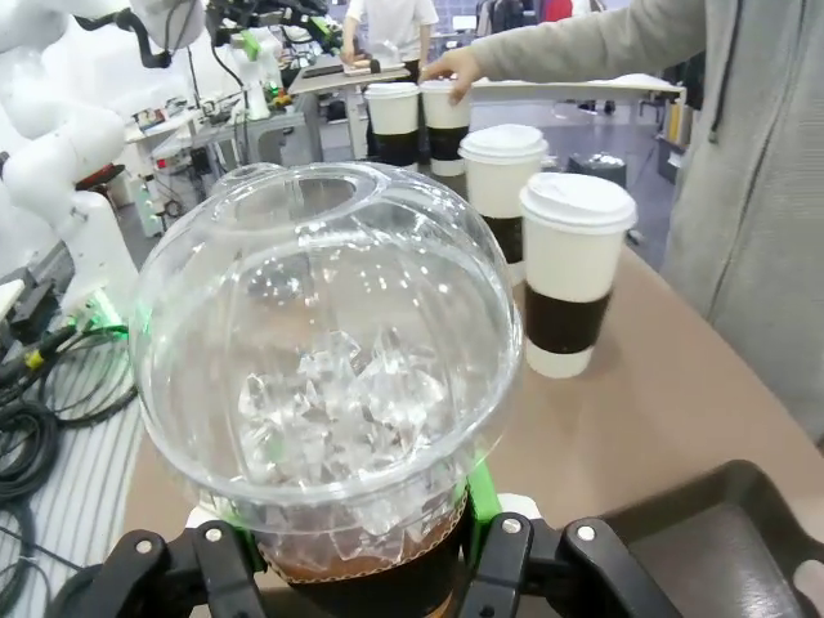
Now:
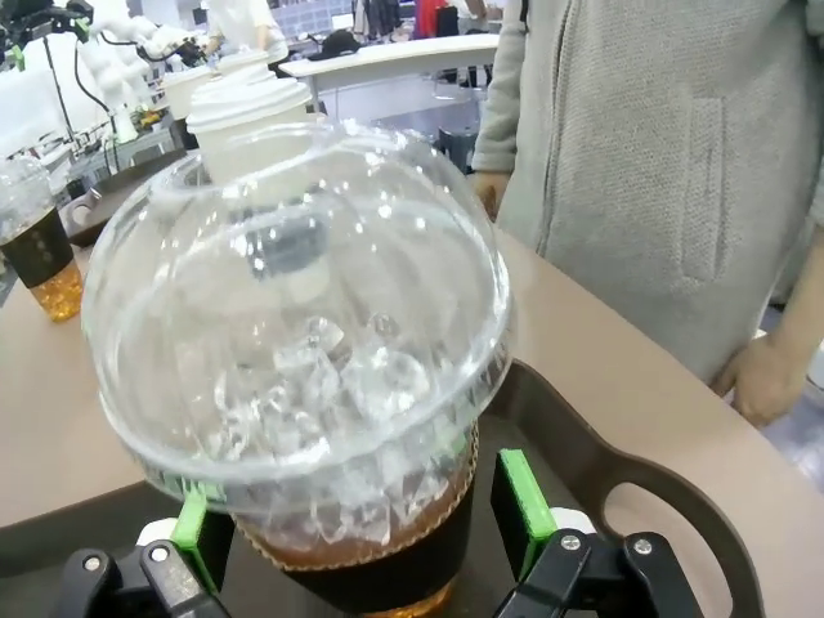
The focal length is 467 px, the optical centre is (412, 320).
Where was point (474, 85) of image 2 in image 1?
[592, 109]
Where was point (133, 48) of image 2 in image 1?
[273, 29]
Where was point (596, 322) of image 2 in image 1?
[790, 436]
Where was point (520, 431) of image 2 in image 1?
[752, 521]
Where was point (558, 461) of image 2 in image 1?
[775, 545]
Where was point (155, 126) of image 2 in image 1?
[288, 108]
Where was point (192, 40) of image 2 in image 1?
[333, 28]
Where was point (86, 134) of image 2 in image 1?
[212, 103]
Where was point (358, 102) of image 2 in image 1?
[479, 109]
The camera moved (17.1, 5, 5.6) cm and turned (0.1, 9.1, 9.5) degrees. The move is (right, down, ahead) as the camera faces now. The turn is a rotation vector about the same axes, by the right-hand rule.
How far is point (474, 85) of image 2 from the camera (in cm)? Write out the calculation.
Same point in image 1: (592, 109)
Lens distortion: too large to triangulate
Depth by eye ≈ 501.2 cm
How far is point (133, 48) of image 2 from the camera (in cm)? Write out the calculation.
Same point in image 1: (273, 29)
Lens distortion: too large to triangulate
Depth by eye ≈ 197.8 cm
